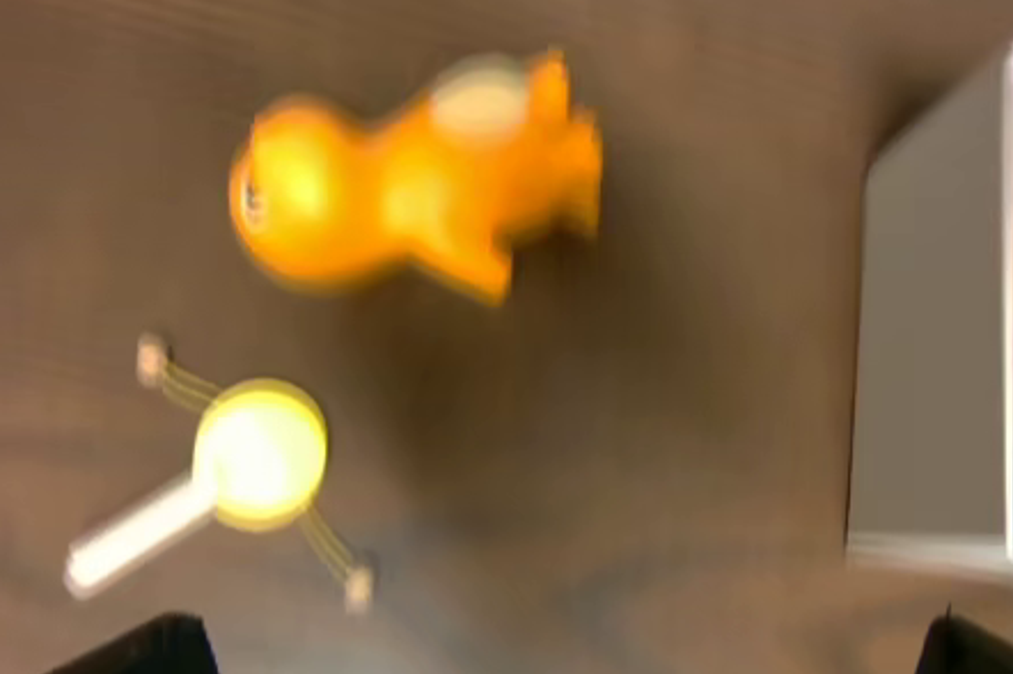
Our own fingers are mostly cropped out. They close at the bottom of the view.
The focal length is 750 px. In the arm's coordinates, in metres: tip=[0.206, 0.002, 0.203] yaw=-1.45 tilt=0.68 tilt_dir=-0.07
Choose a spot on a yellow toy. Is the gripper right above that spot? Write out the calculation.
Yellow toy: at (356, 202)
Spot straight below the gripper: (471, 580)
Error right in the picture ≈ -0.047 m
Error up in the picture ≈ 0.133 m
Picture right, in the arm's axes = (cos(yaw), sin(yaw)) = (cos(-1.45), sin(-1.45)) = (0.121, -0.993)
Picture up, in the arm's axes = (-sin(yaw), cos(yaw)) = (0.993, 0.121)
Move = error right × picture right + error up × picture up = -0.047 × (0.121, -0.993) + 0.133 × (0.993, 0.121) = (0.126, 0.063) m
Target = tip + move = (0.206, 0.002) + (0.126, 0.063) = (0.332, 0.065) m
Length of the move = √(0.126² + 0.063²) = 0.141 m
Lined up (within 0.02 m)? 0.141 ≥ 0.02, so no
